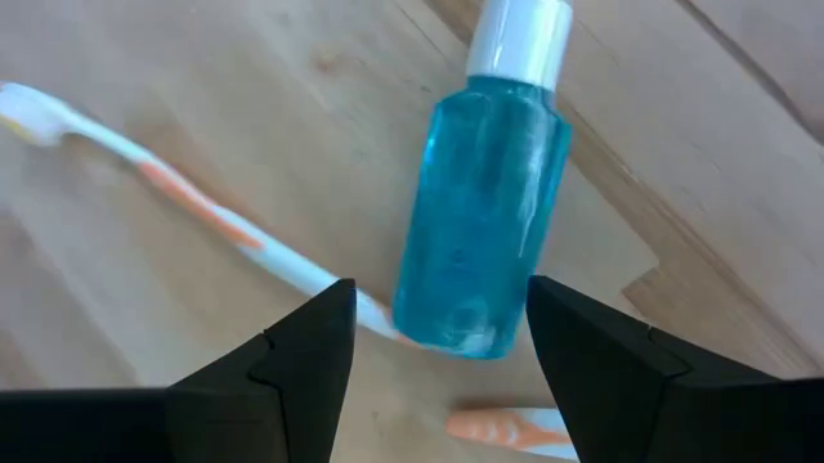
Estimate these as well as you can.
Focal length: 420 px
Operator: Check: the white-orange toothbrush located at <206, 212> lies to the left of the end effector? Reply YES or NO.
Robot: YES
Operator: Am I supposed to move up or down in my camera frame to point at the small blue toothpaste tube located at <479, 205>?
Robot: To line up on the small blue toothpaste tube located at <479, 205>, the camera view shows the gripper should go up.
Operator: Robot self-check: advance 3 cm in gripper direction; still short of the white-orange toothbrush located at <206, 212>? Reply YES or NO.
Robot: YES
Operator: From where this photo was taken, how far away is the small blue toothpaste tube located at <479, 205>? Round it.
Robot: The small blue toothpaste tube located at <479, 205> has a depth from the camera of 10 cm.
